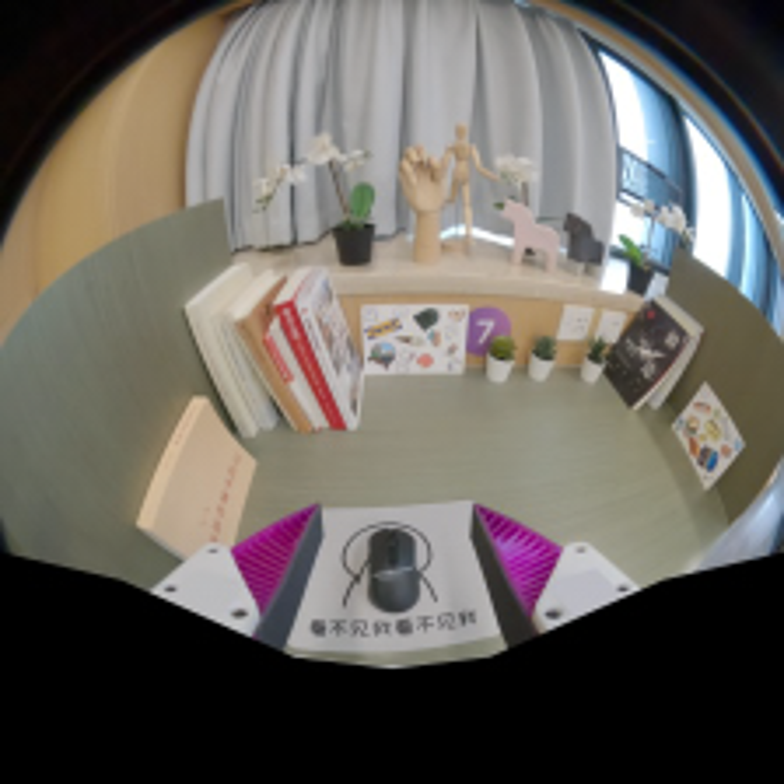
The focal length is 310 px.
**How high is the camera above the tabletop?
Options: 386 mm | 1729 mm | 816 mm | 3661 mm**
386 mm

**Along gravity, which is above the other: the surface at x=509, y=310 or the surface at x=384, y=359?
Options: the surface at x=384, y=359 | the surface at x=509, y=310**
the surface at x=509, y=310

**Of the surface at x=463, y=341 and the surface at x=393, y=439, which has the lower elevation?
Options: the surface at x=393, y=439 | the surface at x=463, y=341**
the surface at x=393, y=439

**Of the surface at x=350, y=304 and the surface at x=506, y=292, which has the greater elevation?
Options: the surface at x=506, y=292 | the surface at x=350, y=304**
the surface at x=506, y=292

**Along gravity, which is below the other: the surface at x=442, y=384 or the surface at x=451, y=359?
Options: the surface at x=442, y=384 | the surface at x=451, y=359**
the surface at x=442, y=384

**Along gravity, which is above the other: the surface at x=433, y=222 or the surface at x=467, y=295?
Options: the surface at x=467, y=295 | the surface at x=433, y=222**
the surface at x=433, y=222

